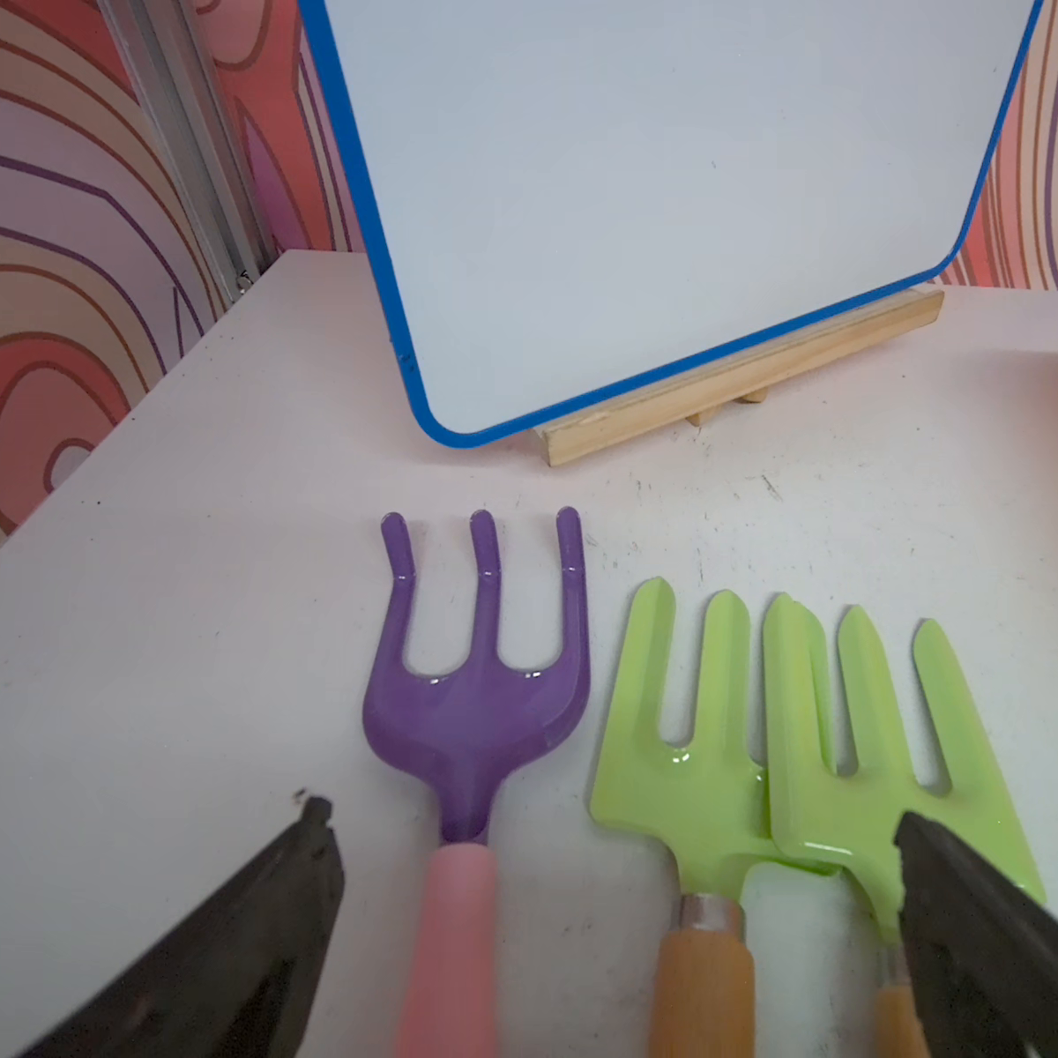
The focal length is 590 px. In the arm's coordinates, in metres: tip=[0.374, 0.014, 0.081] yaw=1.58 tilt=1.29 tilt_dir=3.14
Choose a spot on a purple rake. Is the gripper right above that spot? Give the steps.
Purple rake: at (474, 695)
Going straight down, the gripper lands at: (600, 974)
Offset right in the image ≈ -0.039 m
Offset up in the image ≈ 0.065 m
Image right, in the arm's axes = (cos(yaw), sin(yaw)) = (cos(1.58), sin(1.58)) = (-0.009, 1.000)
Image up, in the arm's axes = (-sin(yaw), cos(yaw)) = (-1.000, -0.009)
Move = offset right · image right + offset up · image up = -0.039 · (-0.009, 1.000) + 0.065 · (-1.000, -0.009) = (-0.065, -0.040) m
Target = tip + move = (0.374, 0.014) + (-0.065, -0.040) = (0.309, -0.026) m
Distance to move = √((-0.065)² + (-0.040)²) = 0.076 m
Lined up (within 0.02 m)? 0.076 ≥ 0.02, so no
